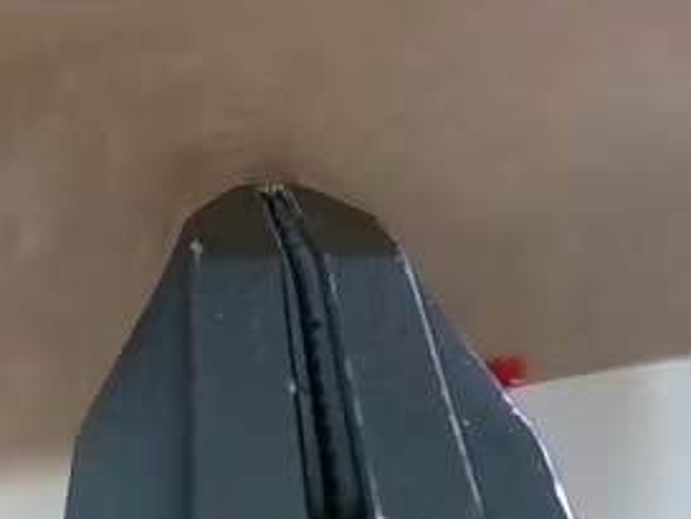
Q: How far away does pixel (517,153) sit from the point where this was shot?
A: It's 4.1 inches away.
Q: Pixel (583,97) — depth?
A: It's roughly 4.1 inches from the lens.
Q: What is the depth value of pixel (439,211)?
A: It's about 4.1 inches away.
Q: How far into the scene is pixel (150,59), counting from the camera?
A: Around 3.9 inches.
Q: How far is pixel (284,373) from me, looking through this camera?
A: That's 2.6 inches.
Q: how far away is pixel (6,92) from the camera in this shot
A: I'd estimate 3.8 inches.
